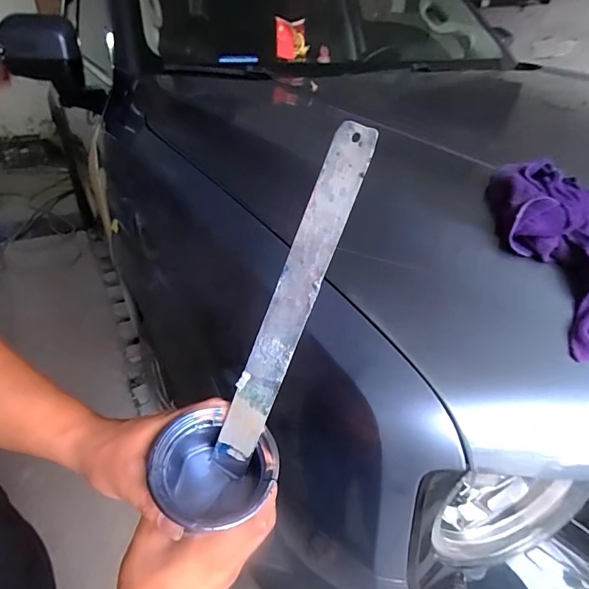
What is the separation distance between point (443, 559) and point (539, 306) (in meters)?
0.307

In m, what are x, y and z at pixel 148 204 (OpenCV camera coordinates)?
(-0.371, -0.229, 1.066)

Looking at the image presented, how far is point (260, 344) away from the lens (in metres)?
0.331

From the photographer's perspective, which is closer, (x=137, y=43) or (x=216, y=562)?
(x=216, y=562)

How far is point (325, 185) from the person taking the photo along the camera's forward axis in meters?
0.315

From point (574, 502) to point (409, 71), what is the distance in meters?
1.276

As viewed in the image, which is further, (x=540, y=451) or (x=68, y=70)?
(x=68, y=70)

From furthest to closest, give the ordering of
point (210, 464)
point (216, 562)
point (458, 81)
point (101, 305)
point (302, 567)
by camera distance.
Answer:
point (101, 305) → point (458, 81) → point (302, 567) → point (210, 464) → point (216, 562)

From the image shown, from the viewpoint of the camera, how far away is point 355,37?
2131 mm

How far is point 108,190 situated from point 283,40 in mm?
703

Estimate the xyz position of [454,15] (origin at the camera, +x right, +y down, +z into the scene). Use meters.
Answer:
(0.697, -1.214, 1.827)

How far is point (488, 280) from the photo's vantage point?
43.5 centimetres

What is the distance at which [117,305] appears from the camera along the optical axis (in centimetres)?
242.5

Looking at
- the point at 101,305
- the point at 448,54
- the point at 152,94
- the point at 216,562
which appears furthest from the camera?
the point at 101,305

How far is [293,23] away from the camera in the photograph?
132.5 centimetres

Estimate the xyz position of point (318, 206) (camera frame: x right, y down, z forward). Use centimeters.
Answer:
(1.8, -6.6, 31.7)

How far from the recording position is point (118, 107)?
1.079 meters

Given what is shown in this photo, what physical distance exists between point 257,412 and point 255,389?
1.9 cm

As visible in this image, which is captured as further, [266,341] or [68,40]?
[68,40]

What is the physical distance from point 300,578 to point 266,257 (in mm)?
483

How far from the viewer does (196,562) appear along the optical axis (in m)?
0.291

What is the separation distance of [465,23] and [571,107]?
2.405ft

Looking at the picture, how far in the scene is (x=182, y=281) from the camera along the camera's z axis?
76.5 cm
